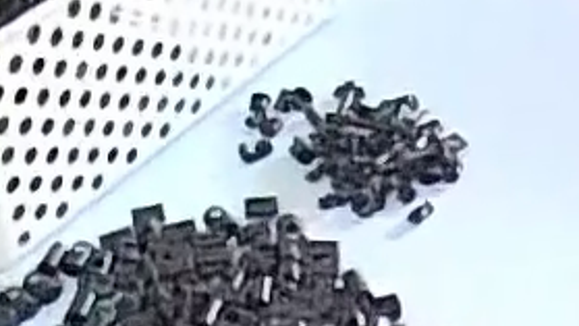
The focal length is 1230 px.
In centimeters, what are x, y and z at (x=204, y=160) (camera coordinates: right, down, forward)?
(-3.9, -0.1, 56.3)

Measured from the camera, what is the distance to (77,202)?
53.2 centimetres

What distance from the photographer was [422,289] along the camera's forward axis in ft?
2.69

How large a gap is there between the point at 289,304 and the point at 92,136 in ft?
0.38

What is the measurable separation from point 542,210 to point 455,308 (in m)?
0.09

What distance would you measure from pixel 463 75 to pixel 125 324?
31.6cm

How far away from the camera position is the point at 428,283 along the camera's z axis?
0.82 metres

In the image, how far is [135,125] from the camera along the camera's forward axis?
0.54 metres

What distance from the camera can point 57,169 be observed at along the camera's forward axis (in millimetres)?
512

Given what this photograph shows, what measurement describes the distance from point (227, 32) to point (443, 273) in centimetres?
30.3

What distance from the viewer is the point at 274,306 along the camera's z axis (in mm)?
475

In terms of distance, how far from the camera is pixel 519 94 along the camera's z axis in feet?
2.38

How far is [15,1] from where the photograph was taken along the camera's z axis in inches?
26.94

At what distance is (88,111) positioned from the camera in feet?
1.69

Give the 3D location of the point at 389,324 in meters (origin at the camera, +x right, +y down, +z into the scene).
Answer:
(0.036, 0.059, 0.463)

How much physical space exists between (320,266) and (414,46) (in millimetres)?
236

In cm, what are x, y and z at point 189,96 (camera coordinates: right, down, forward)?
(-4.6, -3.1, 56.8)
